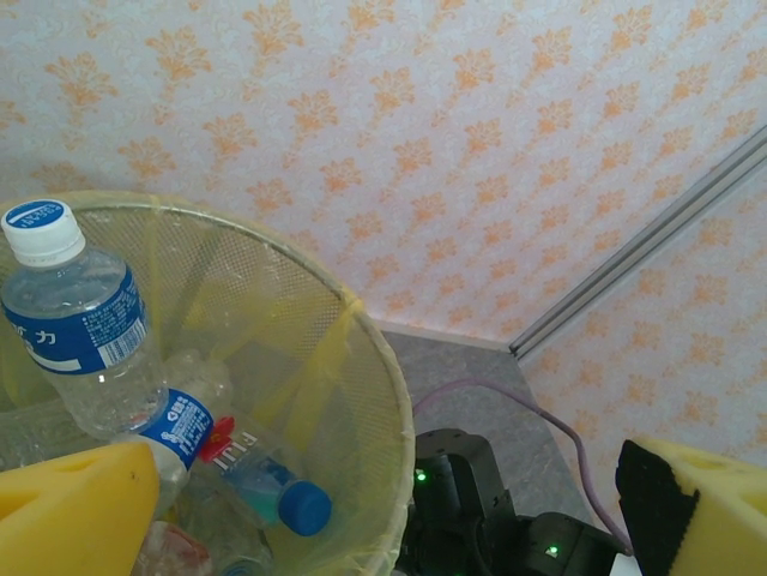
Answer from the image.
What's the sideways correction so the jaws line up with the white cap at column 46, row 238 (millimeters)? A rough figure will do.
163 mm to the left

